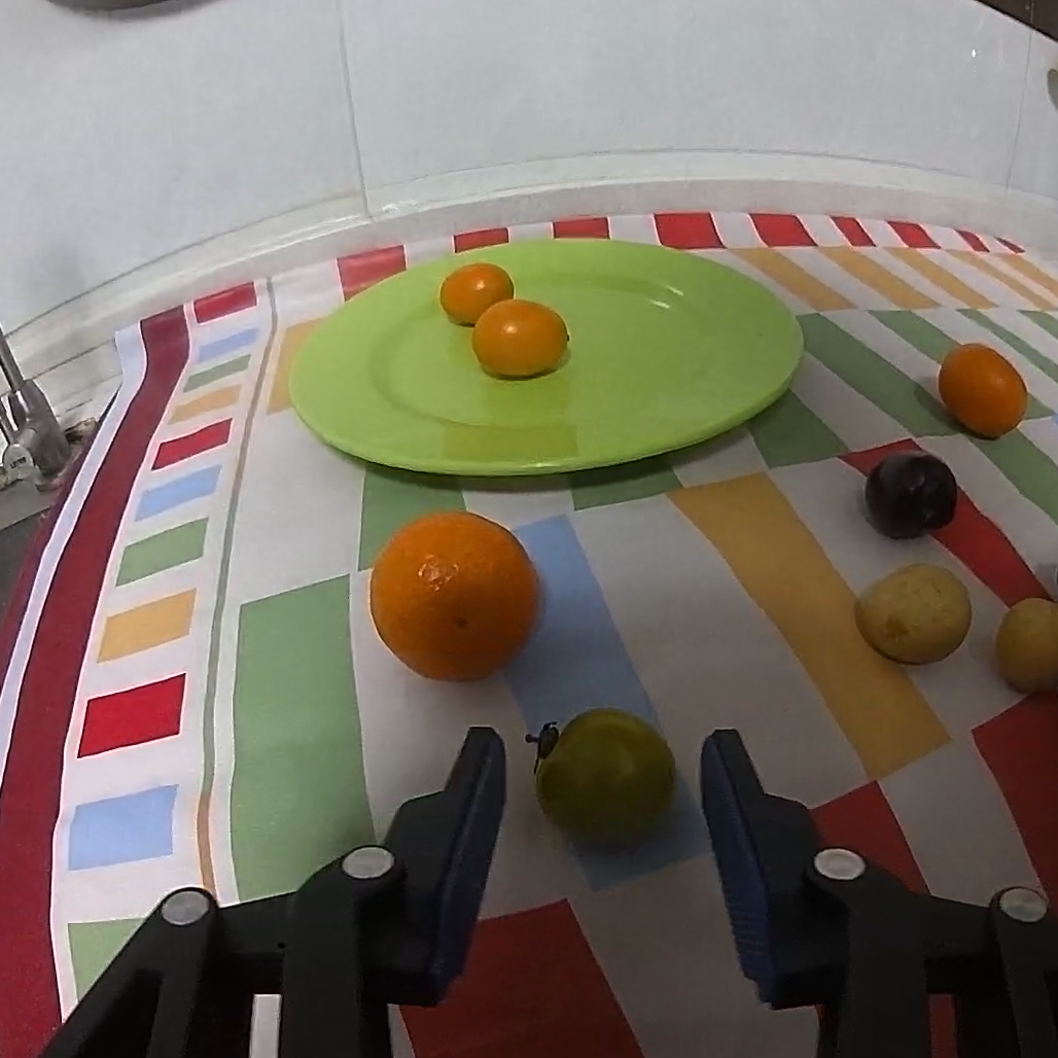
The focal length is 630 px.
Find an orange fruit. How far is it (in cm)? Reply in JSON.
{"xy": [452, 586], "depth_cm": 13.4}
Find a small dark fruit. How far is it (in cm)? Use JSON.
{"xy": [909, 488], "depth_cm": 17.2}
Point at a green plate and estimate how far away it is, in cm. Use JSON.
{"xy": [680, 349], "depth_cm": 25.5}
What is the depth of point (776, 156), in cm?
37.9
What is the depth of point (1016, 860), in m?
0.115
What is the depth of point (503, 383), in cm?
24.1
